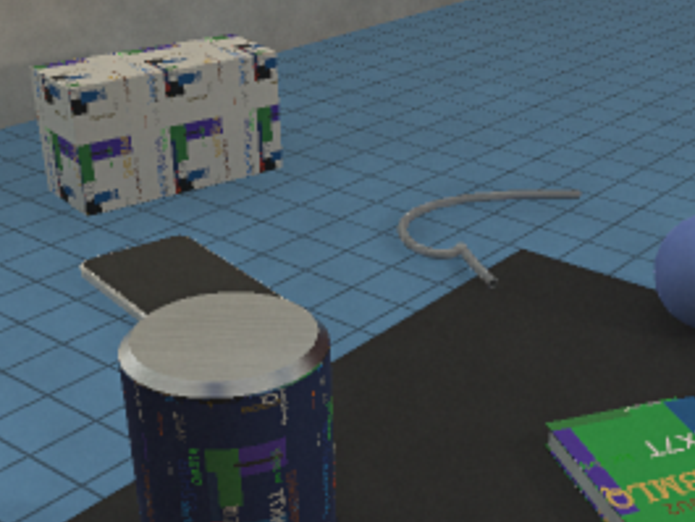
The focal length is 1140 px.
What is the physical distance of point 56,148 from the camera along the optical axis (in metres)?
0.812

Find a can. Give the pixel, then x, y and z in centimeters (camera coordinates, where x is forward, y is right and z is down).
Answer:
(232, 457), at (39.1, -3.9, 6.7)

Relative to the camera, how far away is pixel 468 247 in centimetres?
74.9

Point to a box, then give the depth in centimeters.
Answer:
(158, 121), 81.1 centimeters

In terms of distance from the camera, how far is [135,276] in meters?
0.698

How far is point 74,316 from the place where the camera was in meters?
0.672
